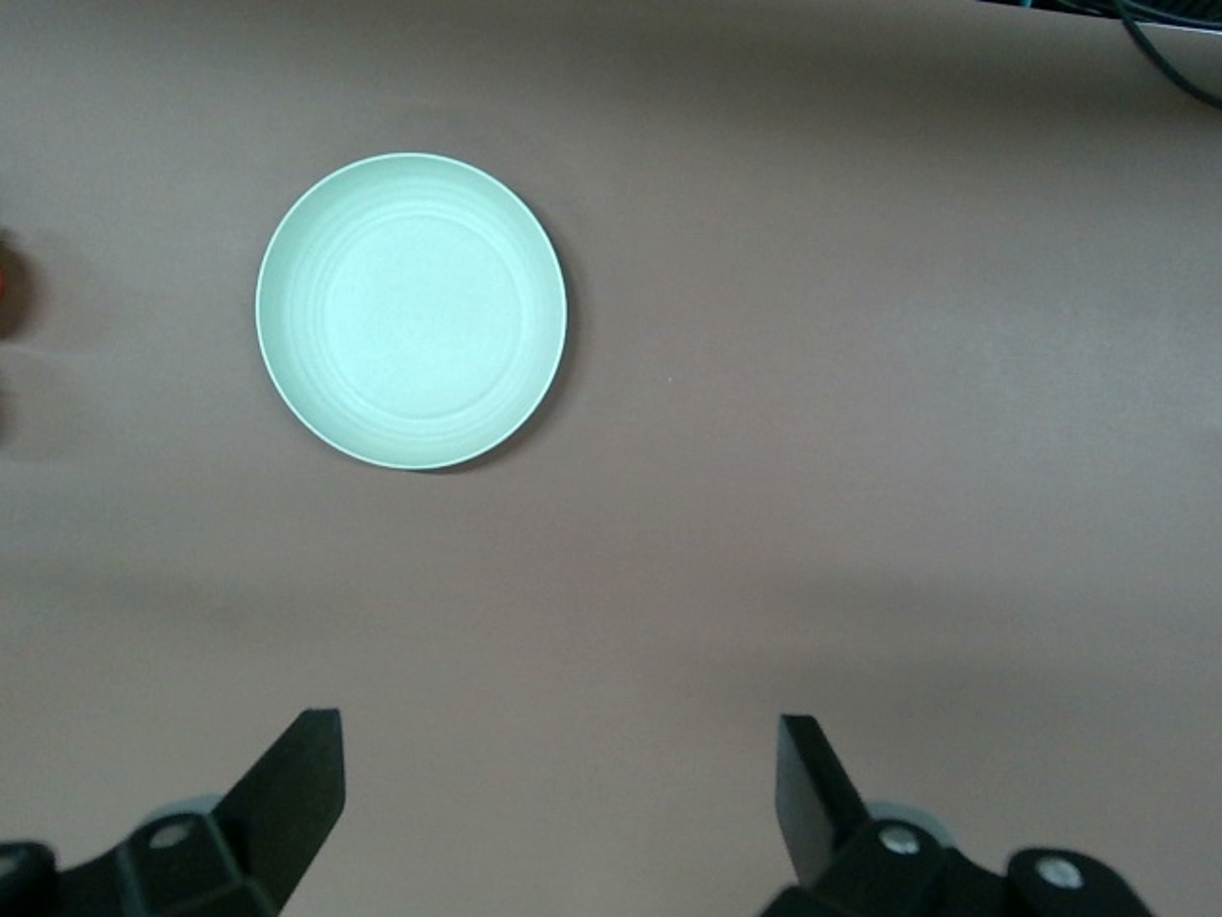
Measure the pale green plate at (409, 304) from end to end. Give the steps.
Physical span ~ 22.7 cm
Opposite edges: (300, 200), (523, 423)
Apparent span = sqrt((523 - 300)**2 + (423 - 200)**2) = 315 px
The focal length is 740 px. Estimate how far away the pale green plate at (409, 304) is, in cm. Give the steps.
Distance from the camera = focal length * physical span / apparent span = 740 * 22.7 / 315 = 53.3 cm
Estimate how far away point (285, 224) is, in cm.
53.0
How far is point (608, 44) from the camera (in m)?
0.54
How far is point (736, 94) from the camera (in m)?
0.55
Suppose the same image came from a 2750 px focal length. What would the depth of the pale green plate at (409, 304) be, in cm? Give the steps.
Distance from the camera = focal length * physical span / apparent span = 2750 * 22.7 / 315 = 198.2 cm
